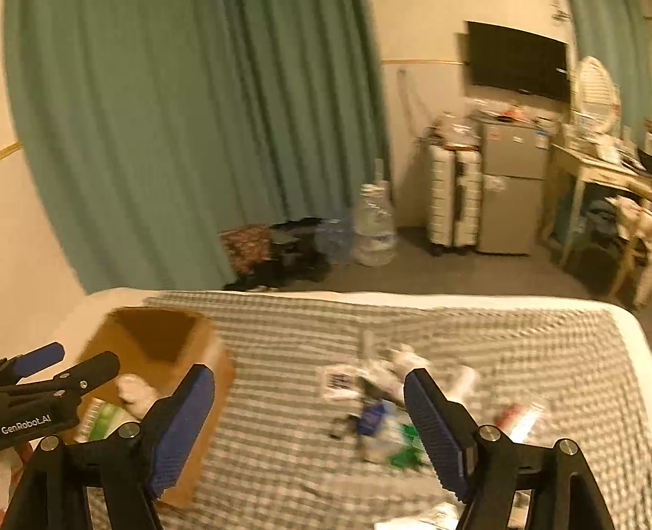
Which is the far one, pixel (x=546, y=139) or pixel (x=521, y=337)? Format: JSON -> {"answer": "pixel (x=546, y=139)"}
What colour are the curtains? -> Muted green
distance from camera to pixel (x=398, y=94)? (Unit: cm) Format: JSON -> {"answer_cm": 155.1}
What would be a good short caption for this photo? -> Robot grippers over a cluttered bed
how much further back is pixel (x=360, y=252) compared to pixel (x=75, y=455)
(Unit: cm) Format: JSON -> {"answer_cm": 154.6}
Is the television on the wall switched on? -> No, its screen is dark.
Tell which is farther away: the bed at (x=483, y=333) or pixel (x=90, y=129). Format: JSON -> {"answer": "pixel (x=90, y=129)"}
